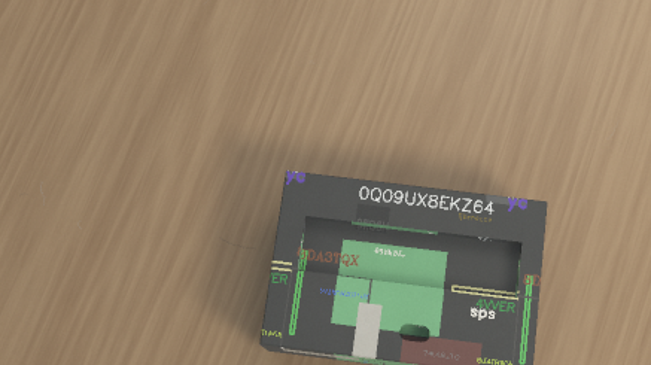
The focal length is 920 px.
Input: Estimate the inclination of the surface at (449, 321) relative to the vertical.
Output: ~90°.
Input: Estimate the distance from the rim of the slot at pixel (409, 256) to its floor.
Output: ~0.4 centimeters.
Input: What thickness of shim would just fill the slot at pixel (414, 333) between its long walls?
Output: ~0.5 centimeters.
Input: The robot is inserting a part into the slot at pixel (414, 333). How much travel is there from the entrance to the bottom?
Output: ~0.5 centimeters.
